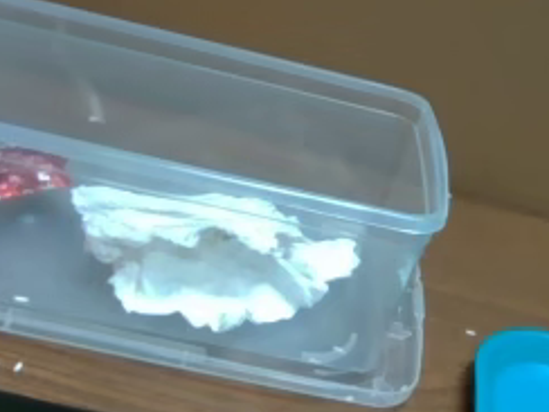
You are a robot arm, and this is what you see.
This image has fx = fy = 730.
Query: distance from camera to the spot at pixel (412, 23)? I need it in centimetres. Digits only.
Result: 56.0
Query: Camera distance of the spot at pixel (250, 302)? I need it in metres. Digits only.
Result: 0.367
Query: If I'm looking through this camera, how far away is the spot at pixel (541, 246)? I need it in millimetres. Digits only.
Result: 545
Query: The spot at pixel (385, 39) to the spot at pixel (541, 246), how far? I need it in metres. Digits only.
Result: 0.200
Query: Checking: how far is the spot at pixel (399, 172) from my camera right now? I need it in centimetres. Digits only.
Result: 46.0
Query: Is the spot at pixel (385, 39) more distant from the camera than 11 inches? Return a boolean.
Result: True
